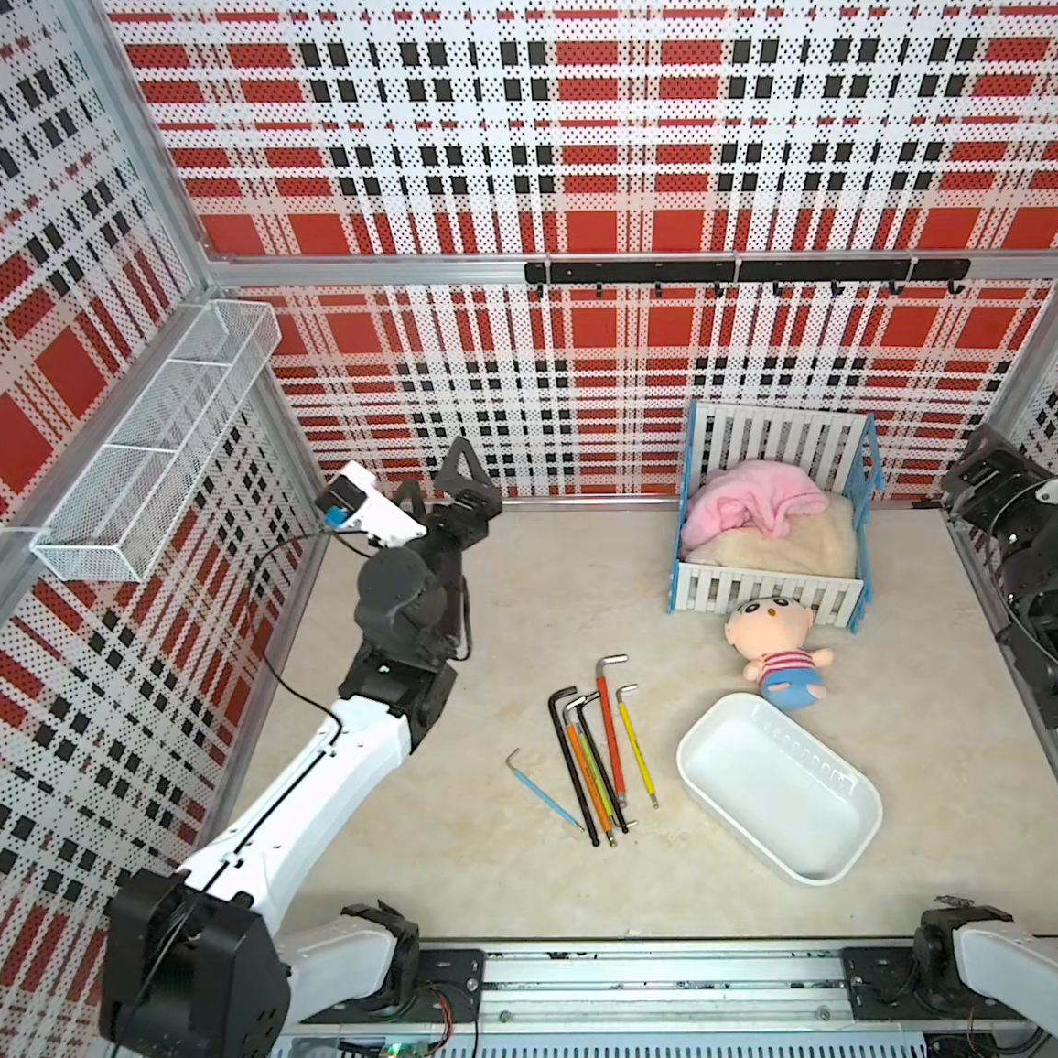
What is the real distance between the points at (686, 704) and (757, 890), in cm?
27.0
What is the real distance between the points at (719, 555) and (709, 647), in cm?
14.9
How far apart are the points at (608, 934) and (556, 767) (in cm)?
21.8
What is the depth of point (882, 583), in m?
0.984
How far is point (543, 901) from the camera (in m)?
0.815
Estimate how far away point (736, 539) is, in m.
1.028
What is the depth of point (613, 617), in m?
1.082
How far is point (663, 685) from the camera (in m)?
1.001
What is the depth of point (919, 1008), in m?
0.732
